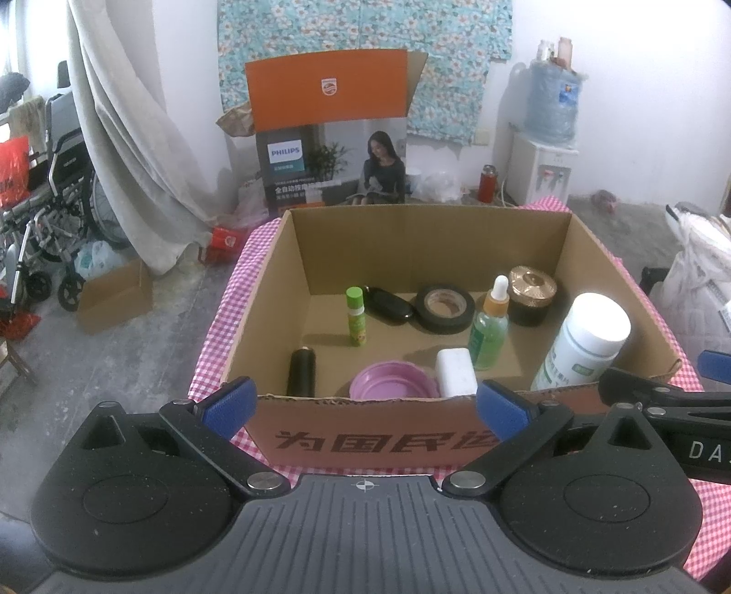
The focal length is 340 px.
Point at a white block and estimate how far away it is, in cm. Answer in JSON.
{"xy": [455, 377], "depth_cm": 24.7}
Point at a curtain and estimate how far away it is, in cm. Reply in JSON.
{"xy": [124, 137], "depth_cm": 76.3}
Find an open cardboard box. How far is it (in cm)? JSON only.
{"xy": [590, 256], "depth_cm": 28.0}
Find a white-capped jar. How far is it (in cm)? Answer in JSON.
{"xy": [590, 338], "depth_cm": 19.5}
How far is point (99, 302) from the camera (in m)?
0.92
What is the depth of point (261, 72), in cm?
69.2
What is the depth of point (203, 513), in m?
0.05
